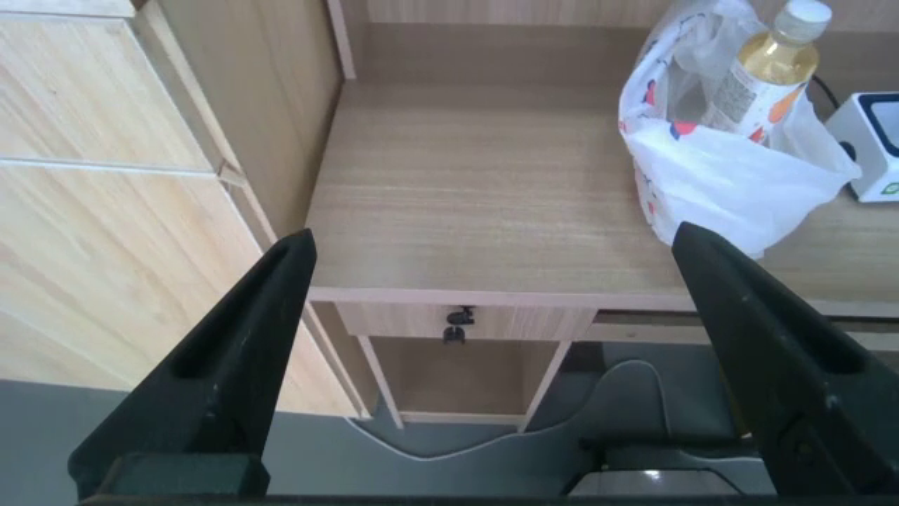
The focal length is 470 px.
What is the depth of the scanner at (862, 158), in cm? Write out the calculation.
Actual size ≈ 12.3 cm
Edges: (862, 93), (862, 203)
Size in pixels = 203 - 93 = 110 px
Depth = focal length × actual size / size in pixels = 470 × 12.3 / 110 = 52.6 cm
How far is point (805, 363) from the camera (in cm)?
8.1
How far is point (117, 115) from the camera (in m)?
0.34
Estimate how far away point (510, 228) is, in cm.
49.6
